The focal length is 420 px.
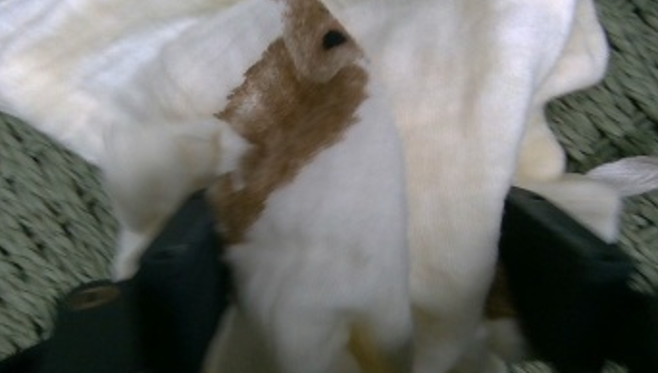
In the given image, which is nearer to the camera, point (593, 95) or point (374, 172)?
point (374, 172)

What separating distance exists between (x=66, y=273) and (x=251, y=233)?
0.08 m

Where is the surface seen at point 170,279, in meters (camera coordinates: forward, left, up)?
(0.066, 0.025, -0.015)

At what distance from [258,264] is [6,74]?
8.4cm

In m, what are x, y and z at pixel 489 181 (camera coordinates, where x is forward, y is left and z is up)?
(0.082, -0.031, 0.001)

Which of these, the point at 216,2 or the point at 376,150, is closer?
the point at 376,150

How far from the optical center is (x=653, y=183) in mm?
114

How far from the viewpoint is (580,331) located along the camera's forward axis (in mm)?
67

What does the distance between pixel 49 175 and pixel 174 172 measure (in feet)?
0.17

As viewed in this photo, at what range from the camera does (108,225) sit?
125mm

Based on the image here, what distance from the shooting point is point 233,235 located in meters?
0.08

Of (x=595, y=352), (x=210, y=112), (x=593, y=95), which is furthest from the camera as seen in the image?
(x=593, y=95)

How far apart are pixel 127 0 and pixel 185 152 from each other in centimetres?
4.2

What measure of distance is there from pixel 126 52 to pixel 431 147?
3.16 inches

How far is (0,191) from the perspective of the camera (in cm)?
12.8

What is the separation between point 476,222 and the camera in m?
0.08

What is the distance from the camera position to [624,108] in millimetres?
116

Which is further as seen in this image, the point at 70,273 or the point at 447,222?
the point at 70,273

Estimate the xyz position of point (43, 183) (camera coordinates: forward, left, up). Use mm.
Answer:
(126, 87, 1)

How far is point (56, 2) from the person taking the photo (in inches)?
4.03

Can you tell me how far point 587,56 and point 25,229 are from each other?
0.16 metres

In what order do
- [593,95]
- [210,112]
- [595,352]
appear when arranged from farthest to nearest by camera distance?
[593,95] > [210,112] > [595,352]

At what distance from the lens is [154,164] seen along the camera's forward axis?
0.322 ft
